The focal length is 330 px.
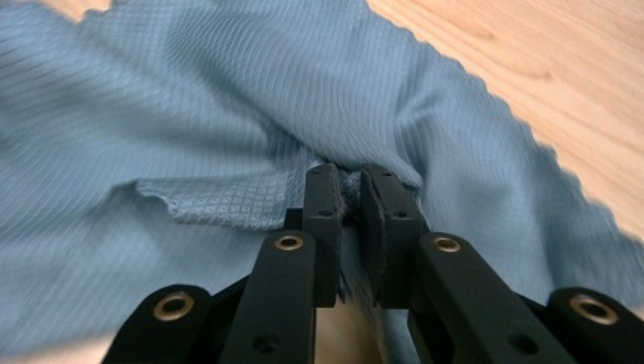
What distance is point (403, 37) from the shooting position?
15.9 centimetres

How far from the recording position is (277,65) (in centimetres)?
12.9

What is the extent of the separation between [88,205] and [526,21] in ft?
0.701

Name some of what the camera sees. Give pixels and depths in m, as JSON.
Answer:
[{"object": "cloth", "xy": [189, 114], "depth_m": 0.116}]

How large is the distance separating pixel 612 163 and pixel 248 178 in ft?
0.508

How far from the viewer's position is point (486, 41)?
0.165 metres

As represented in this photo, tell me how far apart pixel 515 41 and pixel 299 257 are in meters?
0.168

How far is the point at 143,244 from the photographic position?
96 mm

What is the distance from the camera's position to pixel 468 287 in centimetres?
5.9

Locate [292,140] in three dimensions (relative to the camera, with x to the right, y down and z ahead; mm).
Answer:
(-10, -14, 115)

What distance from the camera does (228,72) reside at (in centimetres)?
12.8

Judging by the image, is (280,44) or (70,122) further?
(280,44)

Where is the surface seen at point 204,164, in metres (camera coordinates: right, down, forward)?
(-0.039, -0.006, 0.109)

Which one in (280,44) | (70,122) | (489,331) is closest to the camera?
(489,331)

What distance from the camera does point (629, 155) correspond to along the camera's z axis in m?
0.145

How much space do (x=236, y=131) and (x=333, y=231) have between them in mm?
56

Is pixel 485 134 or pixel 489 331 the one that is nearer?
pixel 489 331

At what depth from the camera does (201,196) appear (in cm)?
9.8
